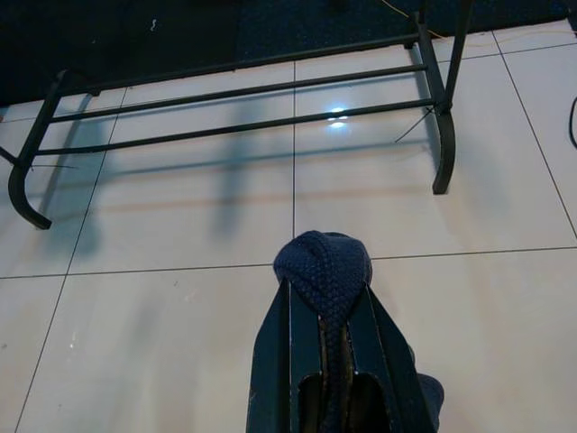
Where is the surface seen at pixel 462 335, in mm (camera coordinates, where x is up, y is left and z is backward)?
(-228, -319, -670)

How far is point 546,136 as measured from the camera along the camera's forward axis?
83.0cm

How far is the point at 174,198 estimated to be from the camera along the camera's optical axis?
3.047 ft

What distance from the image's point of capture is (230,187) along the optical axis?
916 mm

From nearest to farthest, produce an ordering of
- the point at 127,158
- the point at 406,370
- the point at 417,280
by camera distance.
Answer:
the point at 406,370, the point at 417,280, the point at 127,158

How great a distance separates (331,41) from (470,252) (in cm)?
73.6

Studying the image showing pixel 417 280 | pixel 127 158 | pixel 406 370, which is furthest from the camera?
pixel 127 158

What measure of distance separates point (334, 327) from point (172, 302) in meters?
0.793

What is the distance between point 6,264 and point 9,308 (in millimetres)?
125

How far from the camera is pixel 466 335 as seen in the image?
0.669 metres

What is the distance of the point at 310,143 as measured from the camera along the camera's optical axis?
93.7 centimetres

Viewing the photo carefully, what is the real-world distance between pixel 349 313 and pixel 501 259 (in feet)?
2.503

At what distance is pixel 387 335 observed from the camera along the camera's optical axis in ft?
0.253

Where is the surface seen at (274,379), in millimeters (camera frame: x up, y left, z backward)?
(-31, 3, -67)

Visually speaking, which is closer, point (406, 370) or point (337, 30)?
point (406, 370)

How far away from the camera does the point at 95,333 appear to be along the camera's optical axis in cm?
80.0

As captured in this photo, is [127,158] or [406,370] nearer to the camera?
[406,370]

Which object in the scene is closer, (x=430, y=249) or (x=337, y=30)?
(x=430, y=249)

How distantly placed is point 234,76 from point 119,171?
0.445 meters

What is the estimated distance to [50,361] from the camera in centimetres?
78.7

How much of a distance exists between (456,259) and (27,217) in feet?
3.327

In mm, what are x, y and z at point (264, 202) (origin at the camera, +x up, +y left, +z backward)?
(23, 63, -878)

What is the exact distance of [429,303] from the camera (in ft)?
2.317
